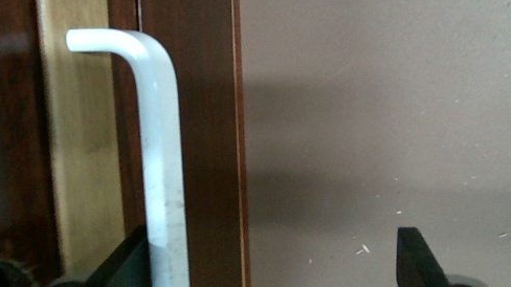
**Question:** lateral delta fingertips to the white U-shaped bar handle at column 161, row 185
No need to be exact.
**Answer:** Left: 3cm

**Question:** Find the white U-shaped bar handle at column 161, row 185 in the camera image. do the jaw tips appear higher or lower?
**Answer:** Lower

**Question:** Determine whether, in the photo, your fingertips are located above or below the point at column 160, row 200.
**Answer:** Below

